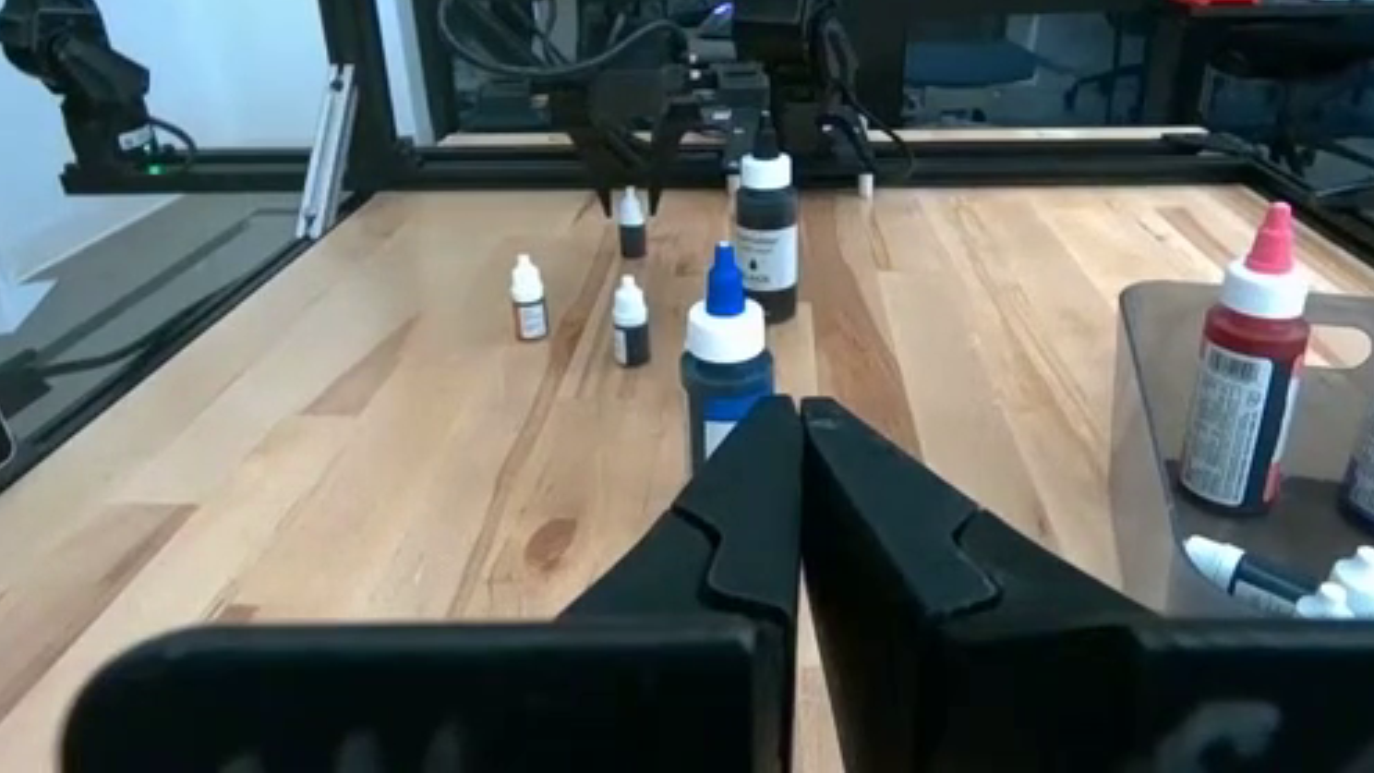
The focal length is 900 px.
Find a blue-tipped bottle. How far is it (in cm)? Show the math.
Location: (724, 361)
Edges: (683, 359), (765, 351)
Apparent size = sqrt((765 - 683)**2 + (359 - 351)**2) = 82 px
Actual size ~ 2.9 cm
Distance from the camera = focal length * actual size / apparent size = 900 * 2.9 / 82 = 31.8 cm
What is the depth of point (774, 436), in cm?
9.1
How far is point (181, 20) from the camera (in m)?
3.26
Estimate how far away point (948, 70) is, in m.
2.54
